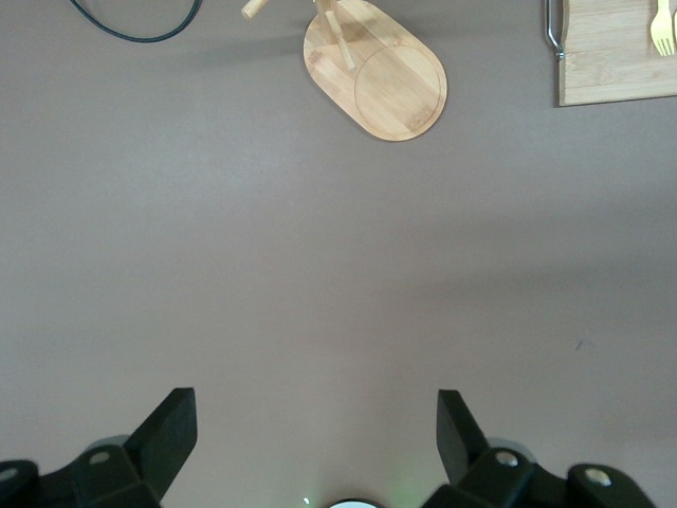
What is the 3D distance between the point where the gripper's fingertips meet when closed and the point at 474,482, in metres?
0.081

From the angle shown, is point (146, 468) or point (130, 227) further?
point (130, 227)

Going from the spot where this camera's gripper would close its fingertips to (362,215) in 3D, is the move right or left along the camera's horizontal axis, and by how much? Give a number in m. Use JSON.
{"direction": "right", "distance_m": 0.041}

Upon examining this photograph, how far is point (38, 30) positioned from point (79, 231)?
289 millimetres

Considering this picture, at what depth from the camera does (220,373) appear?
0.665 meters

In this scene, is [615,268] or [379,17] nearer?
[379,17]

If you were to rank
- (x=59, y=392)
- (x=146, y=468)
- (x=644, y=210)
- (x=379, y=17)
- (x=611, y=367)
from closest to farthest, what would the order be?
(x=146, y=468), (x=379, y=17), (x=644, y=210), (x=611, y=367), (x=59, y=392)

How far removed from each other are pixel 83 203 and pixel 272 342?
36.1cm

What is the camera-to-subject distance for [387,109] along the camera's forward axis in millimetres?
576

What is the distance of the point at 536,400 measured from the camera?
0.654 metres

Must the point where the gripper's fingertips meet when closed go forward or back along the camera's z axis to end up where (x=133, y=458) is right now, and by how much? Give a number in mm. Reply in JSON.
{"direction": "back", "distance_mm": 52}

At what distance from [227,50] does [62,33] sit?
9.39 inches

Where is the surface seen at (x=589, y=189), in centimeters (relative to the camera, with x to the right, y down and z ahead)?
(36.2, -10.0, 59.4)

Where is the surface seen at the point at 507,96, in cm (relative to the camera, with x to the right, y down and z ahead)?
(23.4, -22.8, 57.5)

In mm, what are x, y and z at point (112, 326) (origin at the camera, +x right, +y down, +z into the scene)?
(-370, 110, 658)

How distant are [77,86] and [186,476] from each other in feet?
2.127

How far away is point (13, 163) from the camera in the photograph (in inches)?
24.30

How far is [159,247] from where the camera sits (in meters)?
0.632

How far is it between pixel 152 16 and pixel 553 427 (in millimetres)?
872

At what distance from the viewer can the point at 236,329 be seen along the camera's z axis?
651 millimetres

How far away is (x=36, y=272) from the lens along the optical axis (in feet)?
2.119

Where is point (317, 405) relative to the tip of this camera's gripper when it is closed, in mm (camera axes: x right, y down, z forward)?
(-29, 178, 504)

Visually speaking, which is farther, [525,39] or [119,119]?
[119,119]

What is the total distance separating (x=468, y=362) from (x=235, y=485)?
448 mm

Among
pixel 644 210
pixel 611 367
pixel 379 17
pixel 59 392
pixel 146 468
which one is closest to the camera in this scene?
pixel 146 468

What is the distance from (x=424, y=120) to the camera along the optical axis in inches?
22.69

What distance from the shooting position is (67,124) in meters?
0.604
